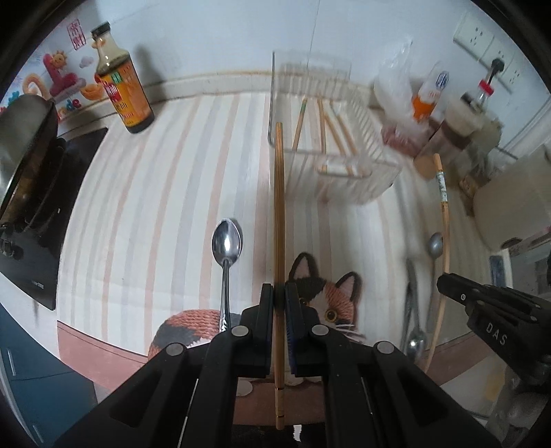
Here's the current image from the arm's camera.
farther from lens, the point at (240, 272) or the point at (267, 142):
the point at (267, 142)
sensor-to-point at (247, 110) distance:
0.344 metres
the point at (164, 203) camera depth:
0.273 metres
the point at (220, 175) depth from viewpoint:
0.293 metres
